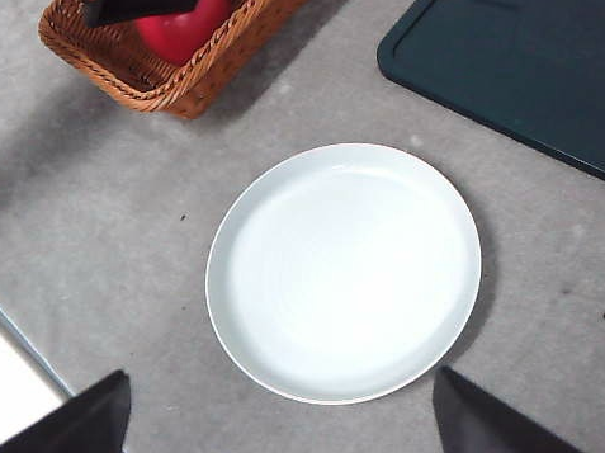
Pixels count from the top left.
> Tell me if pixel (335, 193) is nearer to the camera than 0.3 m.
No
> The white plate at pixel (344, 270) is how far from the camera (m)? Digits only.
0.391
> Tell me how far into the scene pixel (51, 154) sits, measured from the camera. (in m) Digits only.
0.527
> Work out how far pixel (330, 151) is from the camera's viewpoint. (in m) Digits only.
0.421
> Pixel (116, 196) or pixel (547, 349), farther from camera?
pixel (116, 196)
